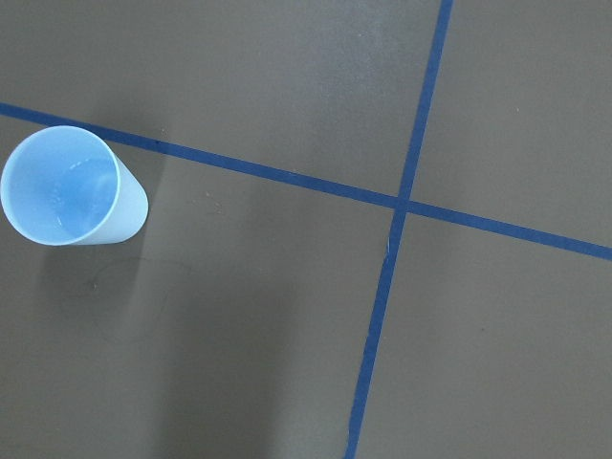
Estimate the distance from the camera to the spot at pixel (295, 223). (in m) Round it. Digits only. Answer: 0.37
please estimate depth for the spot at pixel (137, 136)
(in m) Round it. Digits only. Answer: 0.37
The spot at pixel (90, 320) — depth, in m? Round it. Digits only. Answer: 0.36
